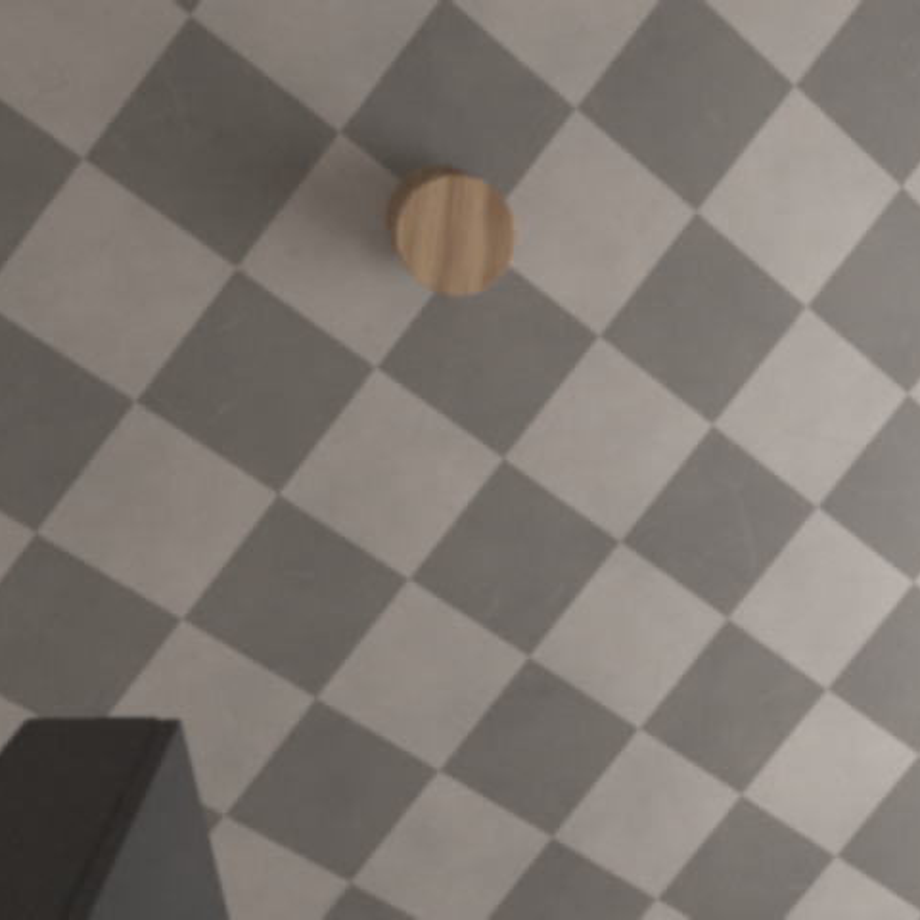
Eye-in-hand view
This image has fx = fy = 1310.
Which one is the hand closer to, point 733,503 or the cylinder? The cylinder.
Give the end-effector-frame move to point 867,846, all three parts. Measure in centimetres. Right by 8.3 cm, down by 30.6 cm and forward by 29.5 cm.
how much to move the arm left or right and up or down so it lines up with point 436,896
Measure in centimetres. Left by 7.4 cm and down by 29.1 cm.
